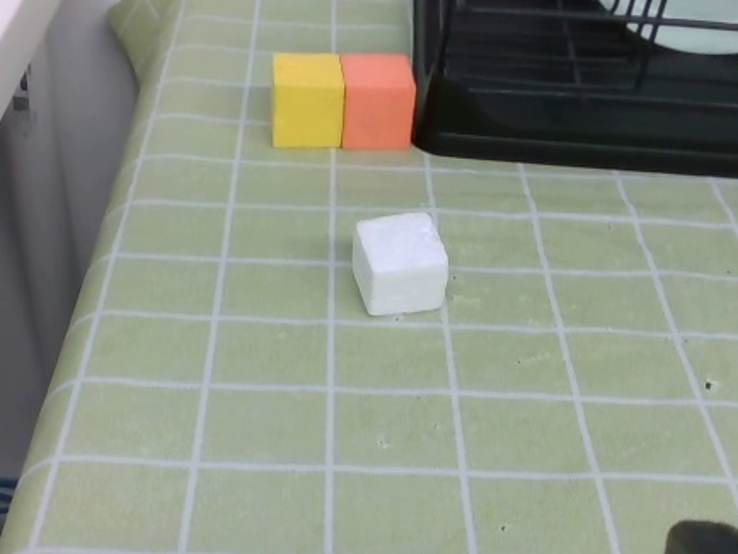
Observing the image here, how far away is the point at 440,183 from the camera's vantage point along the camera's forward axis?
53.9 cm

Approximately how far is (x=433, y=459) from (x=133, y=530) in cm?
11.4

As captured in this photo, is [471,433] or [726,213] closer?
[471,433]

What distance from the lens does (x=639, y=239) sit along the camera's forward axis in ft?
1.68

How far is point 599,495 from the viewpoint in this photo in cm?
38.0

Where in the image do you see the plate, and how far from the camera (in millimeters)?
[689,0], 610 millimeters

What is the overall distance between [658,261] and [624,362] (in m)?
0.08

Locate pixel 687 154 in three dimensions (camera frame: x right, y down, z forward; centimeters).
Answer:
(16.7, -6.4, 55.4)

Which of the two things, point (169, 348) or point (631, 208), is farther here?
point (631, 208)

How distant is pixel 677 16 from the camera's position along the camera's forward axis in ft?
2.01

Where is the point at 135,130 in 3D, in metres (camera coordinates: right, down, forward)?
(-0.127, -0.080, 0.564)

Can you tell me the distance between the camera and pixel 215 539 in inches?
13.78

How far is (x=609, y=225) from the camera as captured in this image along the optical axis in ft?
1.71

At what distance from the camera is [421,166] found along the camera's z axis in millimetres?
550

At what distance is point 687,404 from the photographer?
422 mm

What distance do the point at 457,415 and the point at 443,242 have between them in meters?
0.12

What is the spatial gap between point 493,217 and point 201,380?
183 millimetres

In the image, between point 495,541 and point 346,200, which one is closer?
point 495,541
